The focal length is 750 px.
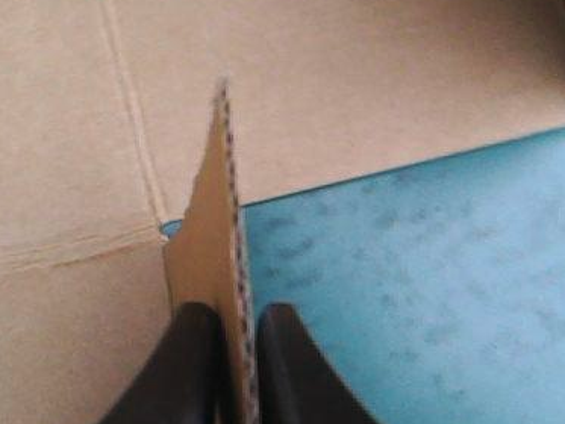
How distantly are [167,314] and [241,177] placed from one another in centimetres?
3.7

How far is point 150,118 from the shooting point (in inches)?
7.14

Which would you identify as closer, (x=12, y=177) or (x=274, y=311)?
(x=274, y=311)

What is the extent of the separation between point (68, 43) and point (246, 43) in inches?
1.77

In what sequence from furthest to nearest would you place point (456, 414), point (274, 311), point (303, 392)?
point (456, 414)
point (274, 311)
point (303, 392)

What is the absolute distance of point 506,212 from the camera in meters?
0.179

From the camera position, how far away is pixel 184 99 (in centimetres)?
18.2

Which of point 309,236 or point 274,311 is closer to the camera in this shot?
point 274,311

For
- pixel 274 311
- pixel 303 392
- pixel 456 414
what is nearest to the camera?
pixel 303 392

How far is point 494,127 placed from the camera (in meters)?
0.181

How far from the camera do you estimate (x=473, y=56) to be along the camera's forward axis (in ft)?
0.600

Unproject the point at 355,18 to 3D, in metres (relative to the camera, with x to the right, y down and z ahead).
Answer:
(0.018, -0.048, 0.184)

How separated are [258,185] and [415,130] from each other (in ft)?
0.131

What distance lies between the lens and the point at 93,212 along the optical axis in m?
0.179

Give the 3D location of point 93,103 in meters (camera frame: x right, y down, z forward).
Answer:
(-0.047, -0.027, 0.182)

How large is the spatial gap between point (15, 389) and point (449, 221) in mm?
108

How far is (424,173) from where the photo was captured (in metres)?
0.180

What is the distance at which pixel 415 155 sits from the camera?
0.180 m

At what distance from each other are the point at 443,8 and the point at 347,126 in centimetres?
3.8

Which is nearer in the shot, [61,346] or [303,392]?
[303,392]

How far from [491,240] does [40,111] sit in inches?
4.44

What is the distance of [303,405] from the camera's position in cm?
9.0

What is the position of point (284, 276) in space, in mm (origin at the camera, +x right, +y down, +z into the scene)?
(0, 15, 177)
